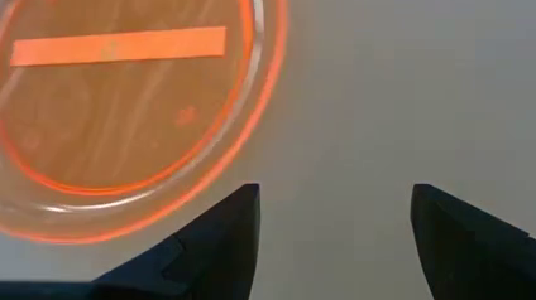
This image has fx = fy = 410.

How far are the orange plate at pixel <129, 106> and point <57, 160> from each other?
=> 3.7 centimeters
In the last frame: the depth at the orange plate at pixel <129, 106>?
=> 17.0 centimeters
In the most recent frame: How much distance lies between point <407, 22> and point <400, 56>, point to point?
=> 1.4 centimeters
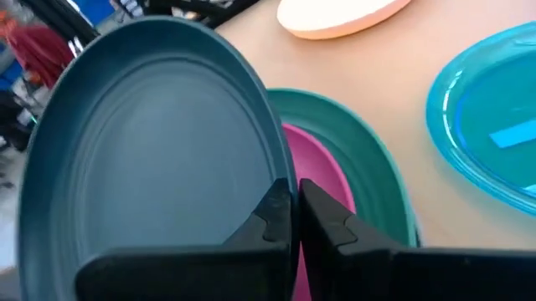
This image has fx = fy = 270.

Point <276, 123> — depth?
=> 10.2 centimeters
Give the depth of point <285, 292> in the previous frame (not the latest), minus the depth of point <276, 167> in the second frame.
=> 3.1 centimeters
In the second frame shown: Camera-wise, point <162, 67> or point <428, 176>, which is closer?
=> Point <162, 67>
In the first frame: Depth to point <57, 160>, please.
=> 17.4 centimeters
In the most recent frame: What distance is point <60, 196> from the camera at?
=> 16.7 centimeters
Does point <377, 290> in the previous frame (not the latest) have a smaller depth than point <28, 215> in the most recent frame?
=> Yes
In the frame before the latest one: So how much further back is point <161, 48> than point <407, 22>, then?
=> 2.4 centimeters
